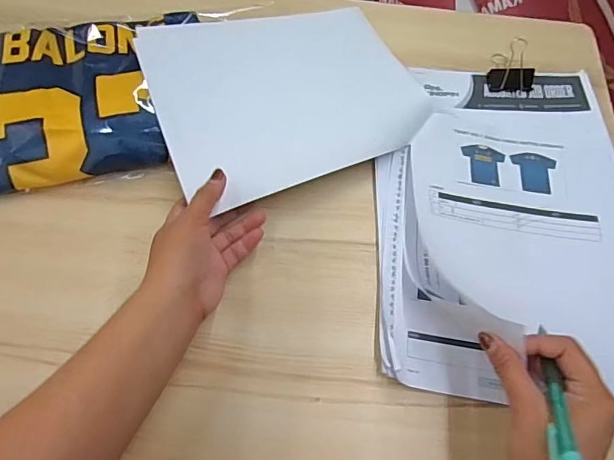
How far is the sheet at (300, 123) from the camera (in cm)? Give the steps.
Edges: (171, 164), (419, 83)
Real size ≈ 28.2 cm
Size in the image = √((419 − 171)² + (164 − 83)²) = 261 px
Focal length ≈ 470 px
Distance from the camera = focal length × real size / size in the image = 470 × 28.2 / 261 = 50.8 cm
